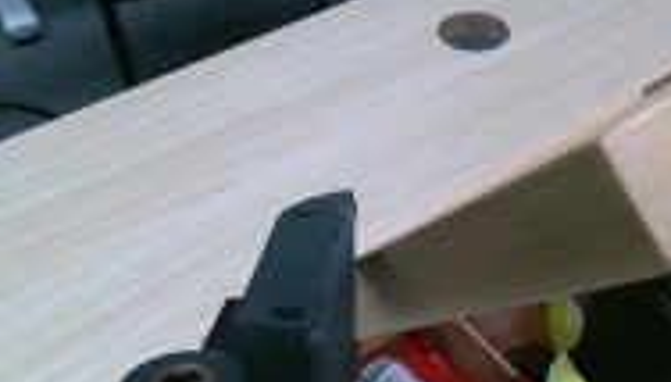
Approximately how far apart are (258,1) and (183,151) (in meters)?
1.353

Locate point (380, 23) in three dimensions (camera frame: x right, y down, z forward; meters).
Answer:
(0.033, -0.117, 0.549)

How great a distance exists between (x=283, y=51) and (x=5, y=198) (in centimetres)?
19.6

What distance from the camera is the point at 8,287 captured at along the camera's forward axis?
395 mm

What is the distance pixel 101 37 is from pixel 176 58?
7.45 inches

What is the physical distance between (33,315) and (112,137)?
0.131 meters

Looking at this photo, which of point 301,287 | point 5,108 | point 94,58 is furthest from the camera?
point 94,58

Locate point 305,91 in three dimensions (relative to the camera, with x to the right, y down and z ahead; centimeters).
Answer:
(-1.8, -6.3, 49.7)

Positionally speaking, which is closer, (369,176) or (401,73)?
(369,176)

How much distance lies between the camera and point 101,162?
45.8 centimetres

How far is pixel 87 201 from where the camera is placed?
0.436 m

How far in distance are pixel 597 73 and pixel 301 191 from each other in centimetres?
21.2

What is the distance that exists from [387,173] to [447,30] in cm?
16.3

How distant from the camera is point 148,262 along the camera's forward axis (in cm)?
40.2

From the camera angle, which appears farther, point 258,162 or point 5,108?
point 5,108

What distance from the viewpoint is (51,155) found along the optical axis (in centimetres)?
46.5

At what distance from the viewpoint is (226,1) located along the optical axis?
1758 mm

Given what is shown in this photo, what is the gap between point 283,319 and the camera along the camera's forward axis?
78 millimetres

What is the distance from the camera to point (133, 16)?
68.31 inches

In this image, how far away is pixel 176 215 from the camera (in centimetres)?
42.4

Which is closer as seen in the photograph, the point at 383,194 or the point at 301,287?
the point at 301,287

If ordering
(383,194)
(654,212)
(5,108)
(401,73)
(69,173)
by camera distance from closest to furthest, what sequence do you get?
(654,212) → (383,194) → (69,173) → (401,73) → (5,108)

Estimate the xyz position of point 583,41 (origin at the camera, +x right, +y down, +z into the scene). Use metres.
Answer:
(0.170, -0.102, 0.518)
